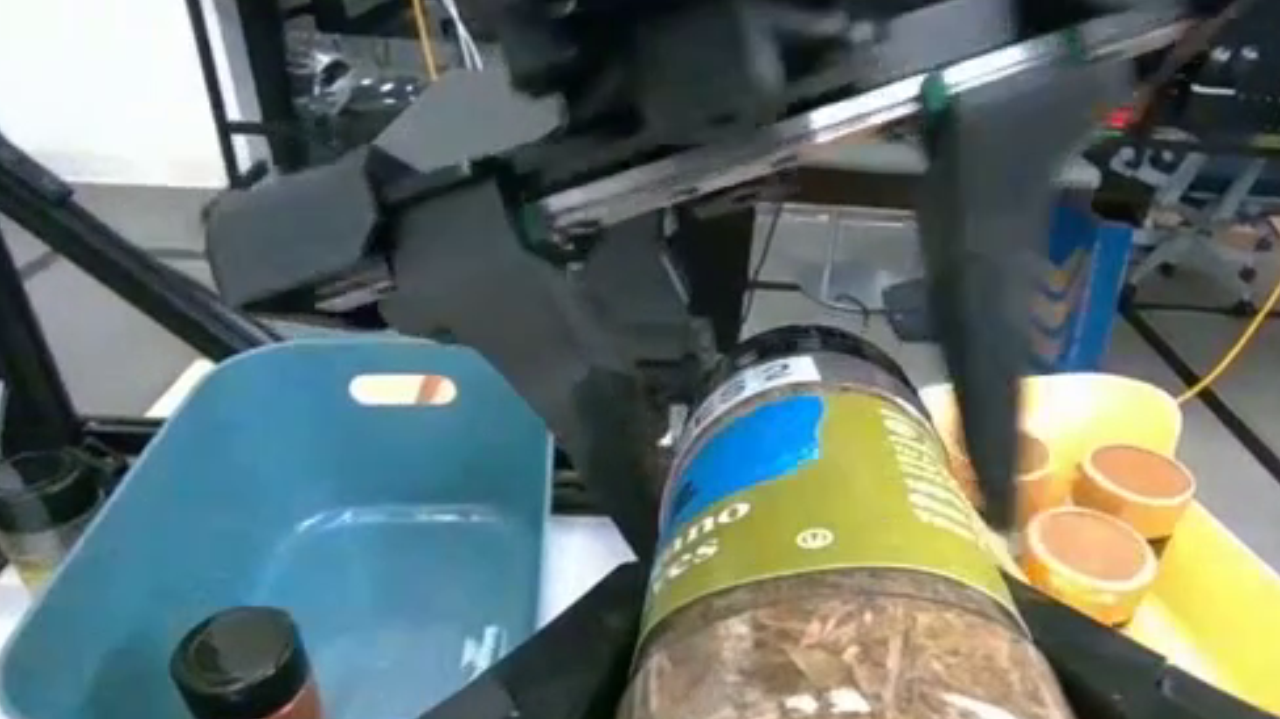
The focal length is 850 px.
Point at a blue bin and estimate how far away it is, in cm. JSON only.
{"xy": [350, 513], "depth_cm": 53.6}
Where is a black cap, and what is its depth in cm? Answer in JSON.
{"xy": [237, 657], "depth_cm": 31.6}
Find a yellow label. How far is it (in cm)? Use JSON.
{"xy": [814, 489], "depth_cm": 9.0}
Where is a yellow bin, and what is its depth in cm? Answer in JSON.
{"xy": [1228, 623], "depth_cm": 46.8}
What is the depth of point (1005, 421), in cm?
15.4
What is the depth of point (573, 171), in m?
0.15
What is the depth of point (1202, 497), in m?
2.10
